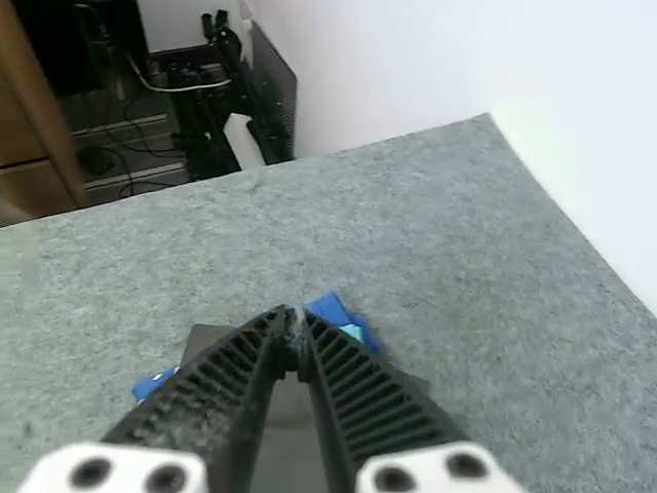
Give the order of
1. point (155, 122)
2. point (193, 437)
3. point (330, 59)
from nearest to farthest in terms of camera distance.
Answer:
point (193, 437) < point (330, 59) < point (155, 122)

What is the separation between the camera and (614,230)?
1.344 feet

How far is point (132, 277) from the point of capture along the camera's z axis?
40.4 cm

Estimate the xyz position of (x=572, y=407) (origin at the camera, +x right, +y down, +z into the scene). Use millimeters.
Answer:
(192, 129, 361)

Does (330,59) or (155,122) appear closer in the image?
(330,59)

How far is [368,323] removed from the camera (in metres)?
0.390

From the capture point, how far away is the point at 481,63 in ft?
1.613

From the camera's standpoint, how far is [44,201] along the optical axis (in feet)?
3.540

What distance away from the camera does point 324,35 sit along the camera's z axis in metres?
0.786

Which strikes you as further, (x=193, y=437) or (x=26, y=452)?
(x=26, y=452)

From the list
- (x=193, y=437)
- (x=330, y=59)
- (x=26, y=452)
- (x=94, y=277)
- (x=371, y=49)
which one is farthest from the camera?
(x=330, y=59)

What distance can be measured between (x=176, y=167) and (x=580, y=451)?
1.261 meters

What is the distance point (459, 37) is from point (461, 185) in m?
0.170

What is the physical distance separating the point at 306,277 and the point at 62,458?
339 mm

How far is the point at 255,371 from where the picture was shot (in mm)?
105

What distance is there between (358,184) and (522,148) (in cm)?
17.2

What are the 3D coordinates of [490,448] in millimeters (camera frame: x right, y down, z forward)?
(123, 153, 344)

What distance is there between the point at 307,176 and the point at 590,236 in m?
0.273

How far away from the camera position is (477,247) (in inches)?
17.00

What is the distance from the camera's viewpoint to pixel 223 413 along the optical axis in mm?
90

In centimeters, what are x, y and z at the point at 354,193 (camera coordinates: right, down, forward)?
(3.1, -4.6, 46.1)

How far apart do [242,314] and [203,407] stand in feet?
0.997

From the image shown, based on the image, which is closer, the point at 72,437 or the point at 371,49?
the point at 72,437
